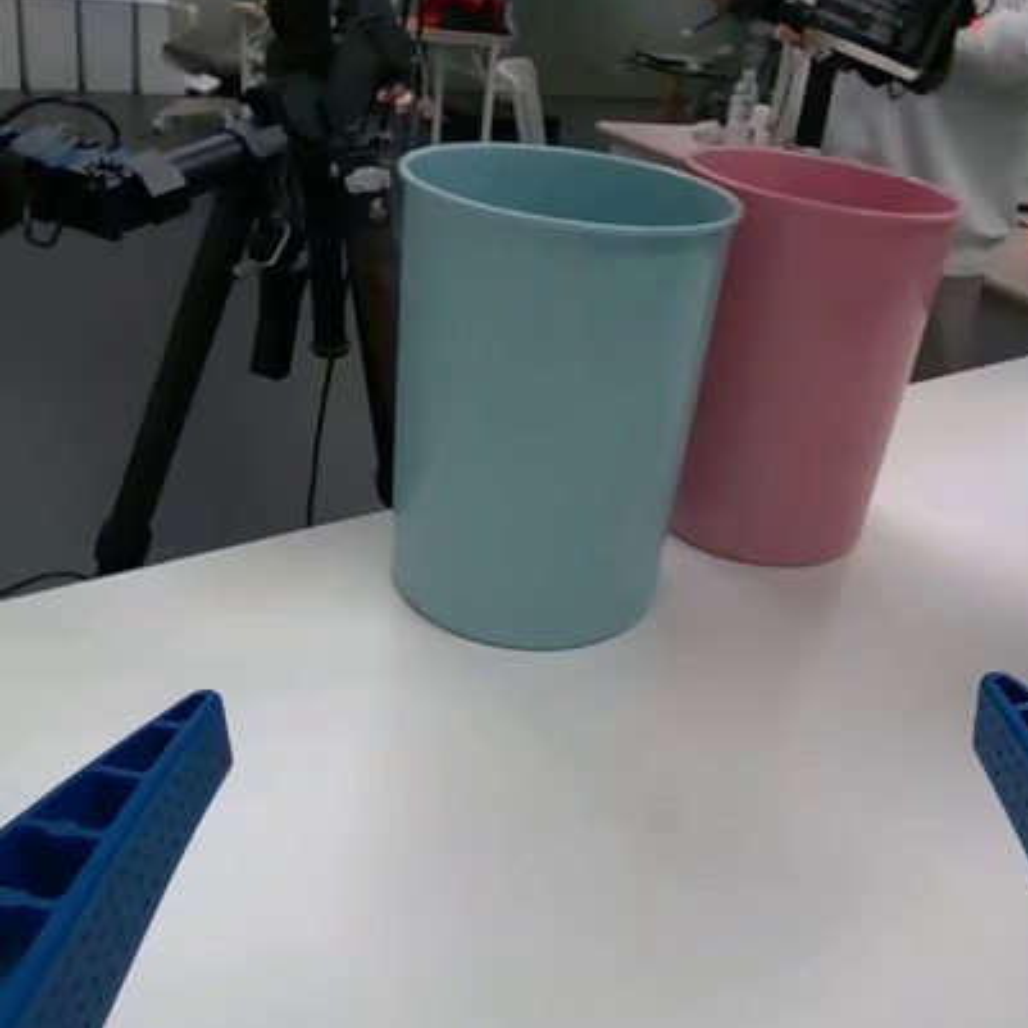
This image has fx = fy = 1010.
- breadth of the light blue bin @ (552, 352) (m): 0.133
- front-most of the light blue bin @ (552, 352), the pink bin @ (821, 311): light blue bin
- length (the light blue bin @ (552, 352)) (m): 0.257
